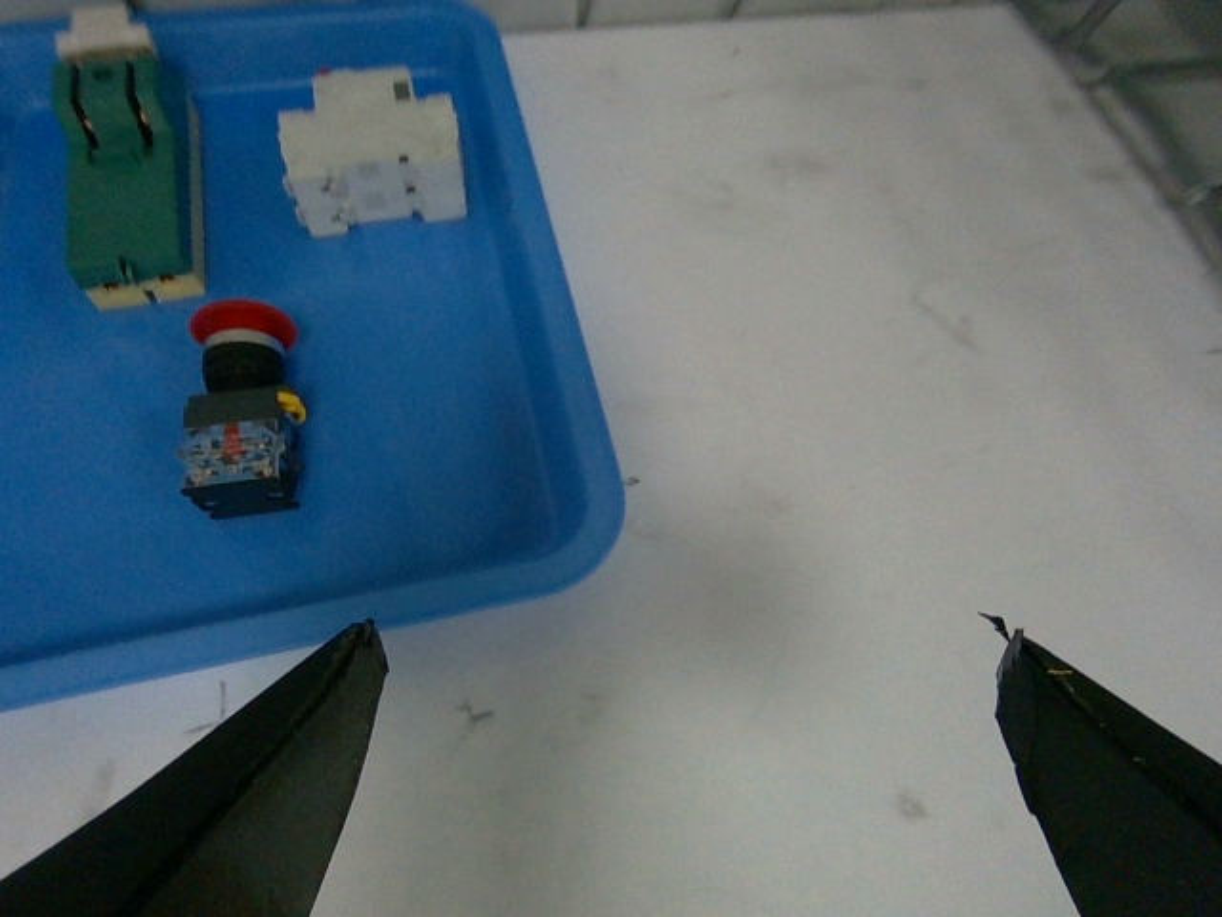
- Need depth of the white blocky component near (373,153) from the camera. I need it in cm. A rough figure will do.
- 32 cm
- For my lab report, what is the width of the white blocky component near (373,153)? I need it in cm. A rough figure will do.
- 7 cm
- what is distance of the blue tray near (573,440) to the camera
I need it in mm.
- 279 mm
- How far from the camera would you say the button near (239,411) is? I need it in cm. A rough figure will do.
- 27 cm
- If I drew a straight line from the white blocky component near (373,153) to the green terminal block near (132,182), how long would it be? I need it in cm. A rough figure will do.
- 10 cm
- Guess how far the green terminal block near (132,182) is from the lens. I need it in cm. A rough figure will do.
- 31 cm
